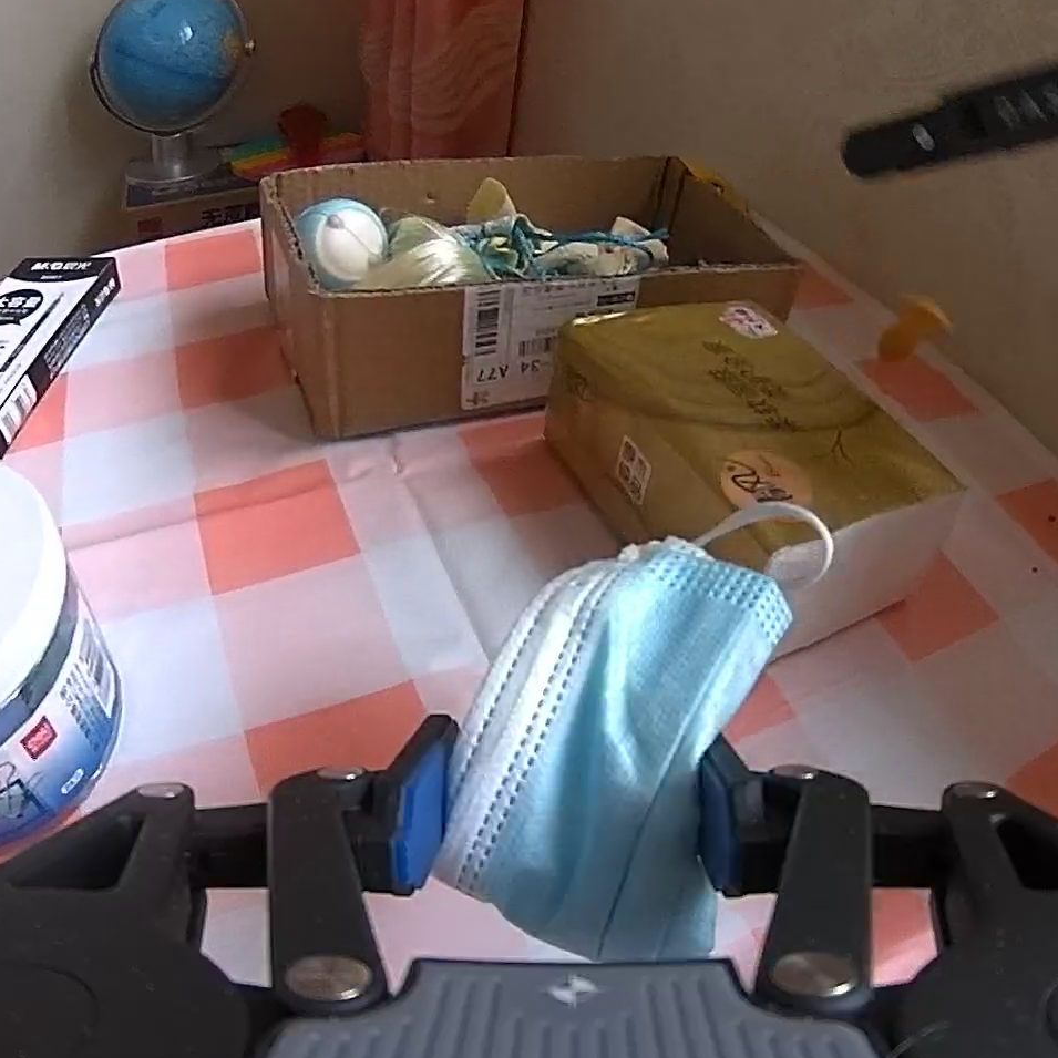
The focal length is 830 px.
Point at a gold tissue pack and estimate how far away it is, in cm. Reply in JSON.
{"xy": [748, 428], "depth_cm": 26.4}
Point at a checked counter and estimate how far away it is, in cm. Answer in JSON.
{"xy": [316, 561], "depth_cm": 28.1}
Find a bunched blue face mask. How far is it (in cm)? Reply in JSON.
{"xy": [615, 749], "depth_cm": 12.9}
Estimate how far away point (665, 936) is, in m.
0.124
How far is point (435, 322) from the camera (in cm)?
30.0
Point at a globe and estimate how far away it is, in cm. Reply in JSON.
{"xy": [172, 51], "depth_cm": 79.2}
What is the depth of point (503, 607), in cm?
27.7
